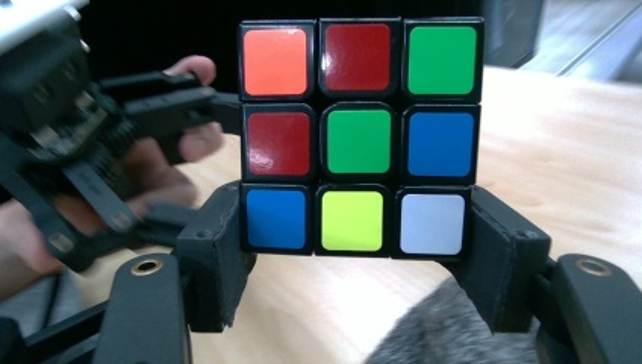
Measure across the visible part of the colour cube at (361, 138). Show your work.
Physical size ≈ 5.6 cm
Endpoints: (243, 138), (477, 138)
Apparent size = 477 − 243 = 234 px
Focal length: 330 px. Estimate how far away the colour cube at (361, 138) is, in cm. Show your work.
Depth = focal length × physical size / apparent size = 330 × 5.6 / 234 = 7.9 cm
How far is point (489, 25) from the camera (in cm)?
138.3
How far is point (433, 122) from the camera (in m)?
0.076
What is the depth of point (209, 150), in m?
0.205
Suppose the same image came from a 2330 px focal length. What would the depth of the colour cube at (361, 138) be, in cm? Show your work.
Depth = focal length × physical size / apparent size = 2330 × 5.6 / 234 = 55.8 cm
